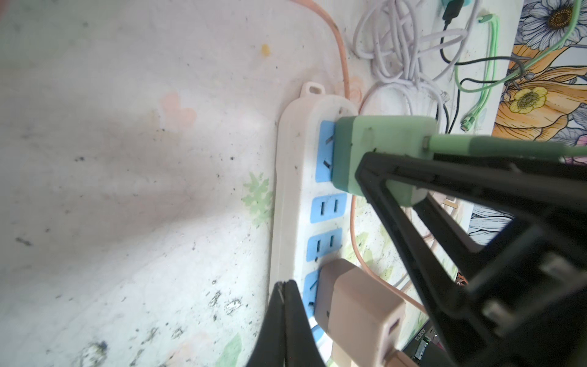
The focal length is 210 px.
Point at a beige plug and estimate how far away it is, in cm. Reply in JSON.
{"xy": [359, 311], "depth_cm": 11.7}
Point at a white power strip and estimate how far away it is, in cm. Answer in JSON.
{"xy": [293, 177], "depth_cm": 12.3}
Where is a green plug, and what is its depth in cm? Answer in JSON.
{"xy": [381, 149], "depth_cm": 10.2}
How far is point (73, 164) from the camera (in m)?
0.080
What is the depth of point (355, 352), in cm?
12.3
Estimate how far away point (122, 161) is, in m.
0.089
